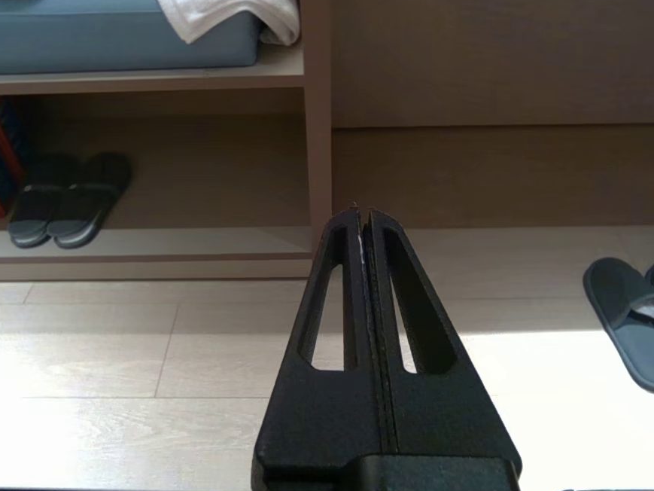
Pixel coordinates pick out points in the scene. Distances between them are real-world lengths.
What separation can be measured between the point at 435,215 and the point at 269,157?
398mm

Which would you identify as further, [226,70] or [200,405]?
[200,405]

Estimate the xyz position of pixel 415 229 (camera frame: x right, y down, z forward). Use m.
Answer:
(0.191, -0.036, 1.054)

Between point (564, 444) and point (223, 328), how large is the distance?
58.9 cm

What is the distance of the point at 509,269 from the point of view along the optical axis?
3.219ft

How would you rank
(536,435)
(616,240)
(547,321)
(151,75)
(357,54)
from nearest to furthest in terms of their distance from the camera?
(151,75) → (536,435) → (547,321) → (616,240) → (357,54)

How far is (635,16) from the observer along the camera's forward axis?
1.120m

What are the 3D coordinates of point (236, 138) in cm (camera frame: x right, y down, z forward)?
(-21.8, -25.9, 118.2)

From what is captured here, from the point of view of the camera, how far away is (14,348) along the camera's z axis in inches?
33.99

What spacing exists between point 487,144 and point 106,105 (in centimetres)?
98.1

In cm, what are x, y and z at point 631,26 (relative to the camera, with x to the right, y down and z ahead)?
(70.9, -50.9, 113.6)

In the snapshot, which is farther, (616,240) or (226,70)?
(616,240)

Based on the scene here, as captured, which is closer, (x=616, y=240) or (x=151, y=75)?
(x=151, y=75)

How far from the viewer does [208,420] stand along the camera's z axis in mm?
771

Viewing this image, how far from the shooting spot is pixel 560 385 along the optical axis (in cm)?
80.5

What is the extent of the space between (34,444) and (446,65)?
1.155 metres

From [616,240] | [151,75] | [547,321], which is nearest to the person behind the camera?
[151,75]

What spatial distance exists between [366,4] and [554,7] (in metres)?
0.425

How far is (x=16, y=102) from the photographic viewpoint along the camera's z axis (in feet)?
3.524

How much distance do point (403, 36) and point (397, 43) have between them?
0.80 inches

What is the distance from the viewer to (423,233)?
1.051 m

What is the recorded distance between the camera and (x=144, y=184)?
1.067 metres

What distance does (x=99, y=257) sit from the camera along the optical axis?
923mm
